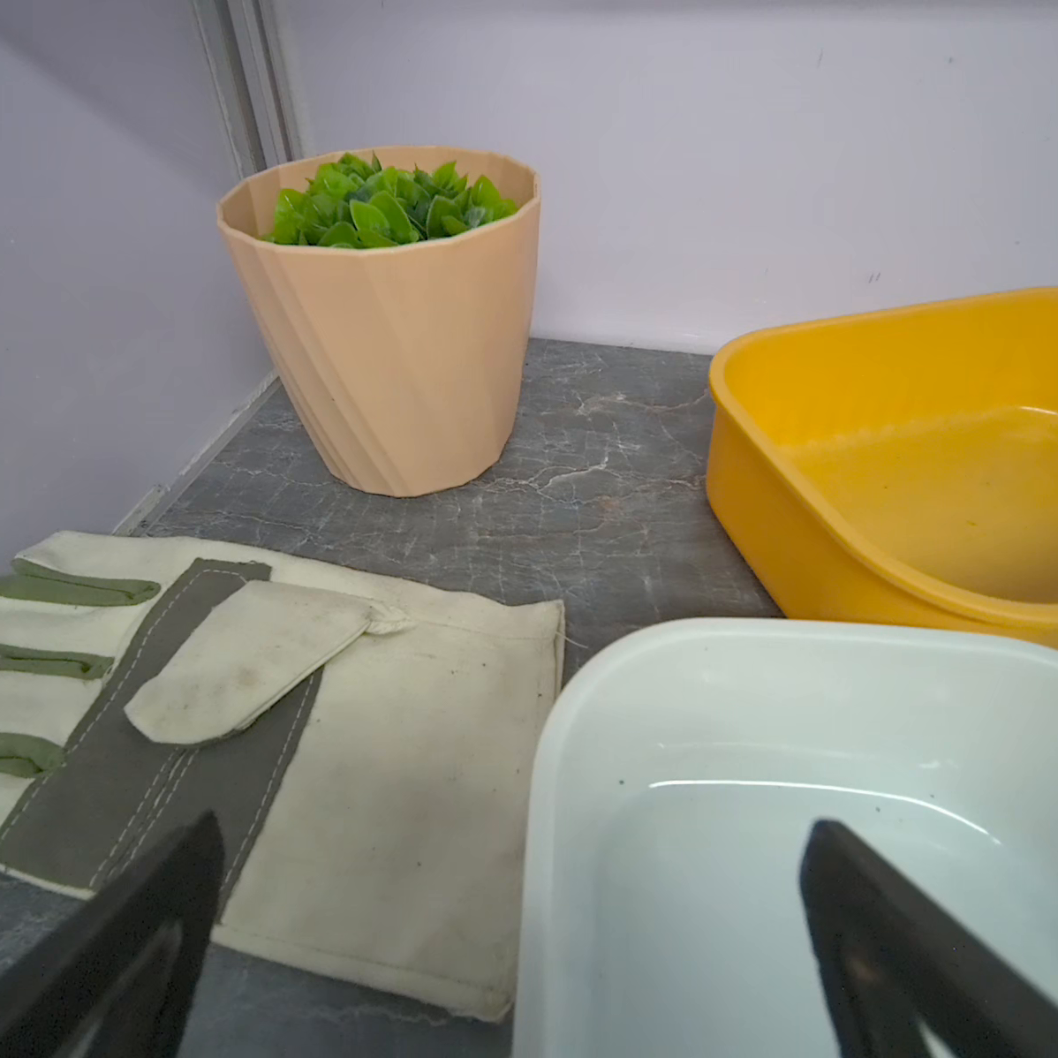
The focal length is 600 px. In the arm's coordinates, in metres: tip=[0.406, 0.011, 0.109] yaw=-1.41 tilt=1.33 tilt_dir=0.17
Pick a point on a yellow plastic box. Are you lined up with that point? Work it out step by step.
Yellow plastic box: pixel (1046, 465)
Going straight down, the gripper lands at: (498, 1016)
Gap right in the image ≈ 0.282 m
Gap up in the image ≈ 0.210 m
Image right, in the arm's axes = (cos(yaw), sin(yaw)) = (cos(-1.41), sin(-1.41)) = (0.160, -0.987)
Image up, in the arm's axes = (-sin(yaw), cos(yaw)) = (0.987, 0.160)
Move = gap right · image right + gap up · image up = 0.282 · (0.160, -0.987) + 0.210 · (0.987, 0.160) = (0.252, -0.245) m
Target = tip + move = (0.406, 0.011) + (0.252, -0.245) = (0.658, -0.234) m
Distance to move = √(0.252² + (-0.245)²) = 0.351 m
Lined up (within 0.02 m)? 0.351 ≥ 0.02, so no
